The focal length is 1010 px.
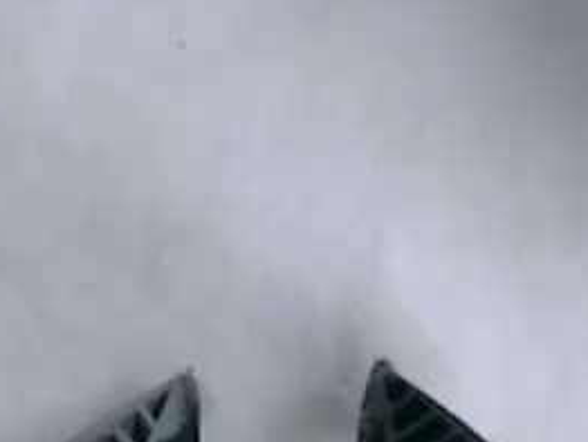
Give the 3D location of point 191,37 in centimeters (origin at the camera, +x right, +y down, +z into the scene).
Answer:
(-1.4, -2.5, 13.7)

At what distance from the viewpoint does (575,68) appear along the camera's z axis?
0.431 feet

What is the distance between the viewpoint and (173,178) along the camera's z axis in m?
0.139

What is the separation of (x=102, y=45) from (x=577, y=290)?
0.072m

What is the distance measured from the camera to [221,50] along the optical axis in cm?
13.7

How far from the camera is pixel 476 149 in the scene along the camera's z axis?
134 mm

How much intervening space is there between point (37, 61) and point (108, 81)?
0.035 ft

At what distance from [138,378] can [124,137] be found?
0.034m

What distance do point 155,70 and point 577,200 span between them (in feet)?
0.192

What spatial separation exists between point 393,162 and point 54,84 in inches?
1.89

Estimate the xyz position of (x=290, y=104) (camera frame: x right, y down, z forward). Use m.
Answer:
(0.000, -0.016, 0.136)

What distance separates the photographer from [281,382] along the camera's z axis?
0.140 m

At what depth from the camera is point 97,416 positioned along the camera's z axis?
14.3 cm

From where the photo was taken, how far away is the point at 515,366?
0.136 m

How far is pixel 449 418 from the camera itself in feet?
0.437

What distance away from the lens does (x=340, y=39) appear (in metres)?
0.135

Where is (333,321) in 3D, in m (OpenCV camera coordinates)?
(0.005, 0.014, 0.138)

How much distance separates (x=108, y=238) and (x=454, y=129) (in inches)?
1.96
